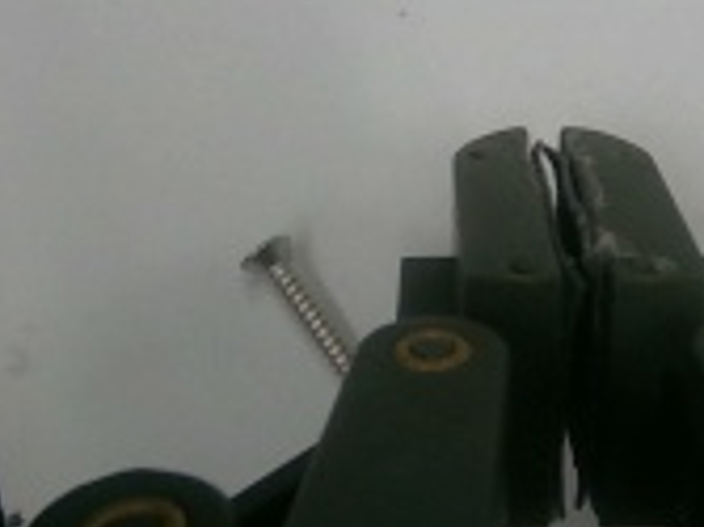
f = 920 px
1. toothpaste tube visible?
No
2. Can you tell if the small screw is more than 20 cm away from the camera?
No
